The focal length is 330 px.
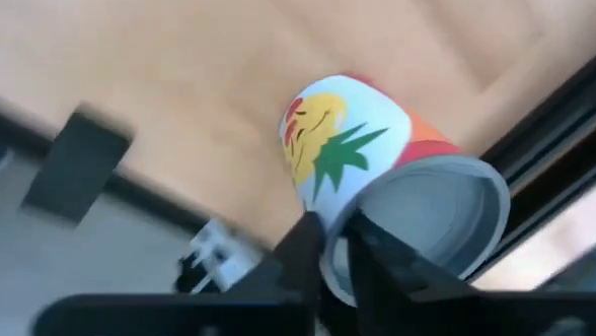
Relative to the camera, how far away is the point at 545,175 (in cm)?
20.0

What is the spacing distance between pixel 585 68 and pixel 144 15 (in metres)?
0.229

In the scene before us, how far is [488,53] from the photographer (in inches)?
6.52

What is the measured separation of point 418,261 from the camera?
0.231ft

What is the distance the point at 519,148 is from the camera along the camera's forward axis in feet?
0.634

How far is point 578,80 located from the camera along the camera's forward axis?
184 mm

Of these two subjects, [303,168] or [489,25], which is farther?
[489,25]

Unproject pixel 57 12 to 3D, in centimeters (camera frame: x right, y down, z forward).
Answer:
(-8.6, -5.6, 11.9)

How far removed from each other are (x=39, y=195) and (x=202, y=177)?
6.9 centimetres

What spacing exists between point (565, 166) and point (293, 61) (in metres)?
0.179

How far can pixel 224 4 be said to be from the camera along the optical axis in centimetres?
12.9

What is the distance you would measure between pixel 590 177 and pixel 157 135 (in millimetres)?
246

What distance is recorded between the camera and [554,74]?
0.182 meters

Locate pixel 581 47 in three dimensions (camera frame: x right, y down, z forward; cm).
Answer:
(15.5, -6.6, 17.6)

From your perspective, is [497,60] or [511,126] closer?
[497,60]

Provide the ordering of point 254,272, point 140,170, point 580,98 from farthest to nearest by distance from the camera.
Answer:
point 580,98, point 140,170, point 254,272

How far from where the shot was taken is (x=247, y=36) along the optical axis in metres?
0.137

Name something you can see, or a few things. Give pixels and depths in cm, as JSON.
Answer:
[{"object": "pineapple label", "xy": [331, 135], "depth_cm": 11.2}]
